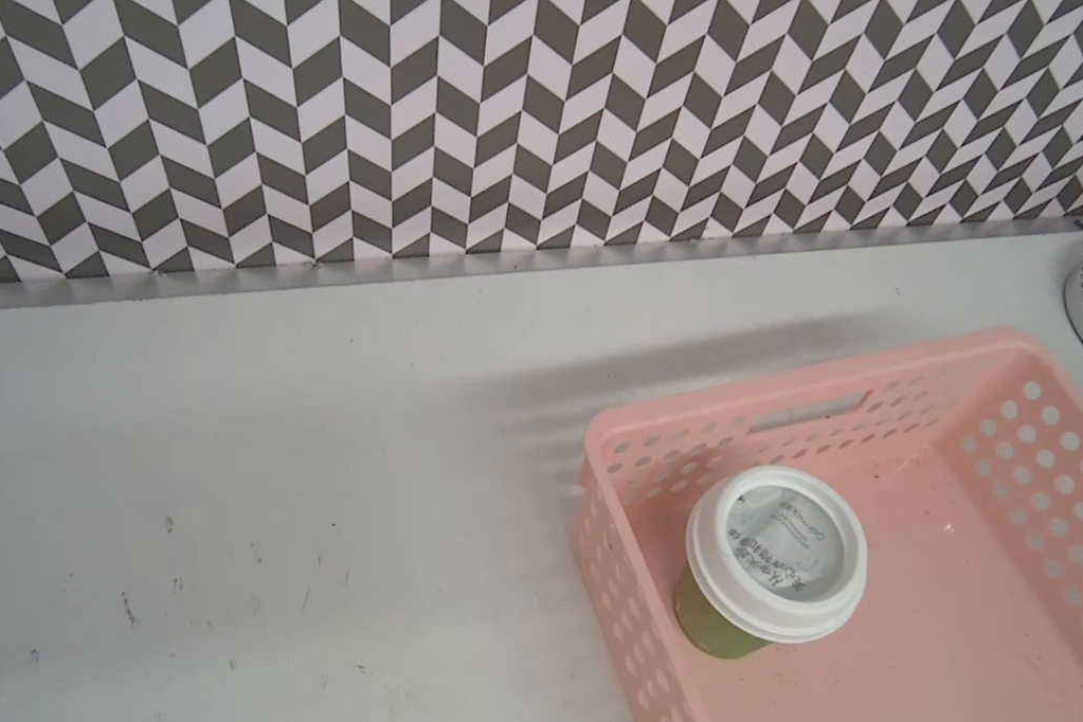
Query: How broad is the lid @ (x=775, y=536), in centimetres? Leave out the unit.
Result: 7.4
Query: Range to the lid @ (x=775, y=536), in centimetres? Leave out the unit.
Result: 30.3
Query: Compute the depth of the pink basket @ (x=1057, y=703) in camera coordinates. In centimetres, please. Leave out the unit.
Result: 35.3
